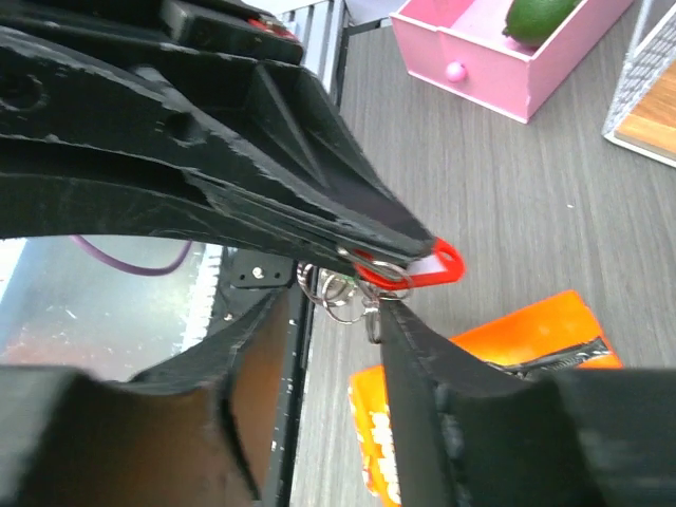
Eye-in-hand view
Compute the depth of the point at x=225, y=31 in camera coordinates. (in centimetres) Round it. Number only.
12
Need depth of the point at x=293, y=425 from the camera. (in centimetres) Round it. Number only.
35
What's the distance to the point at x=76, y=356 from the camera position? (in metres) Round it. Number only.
0.46
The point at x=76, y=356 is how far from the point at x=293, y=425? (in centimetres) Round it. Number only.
28
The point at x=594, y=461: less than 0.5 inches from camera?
no
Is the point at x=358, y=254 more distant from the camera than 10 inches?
no
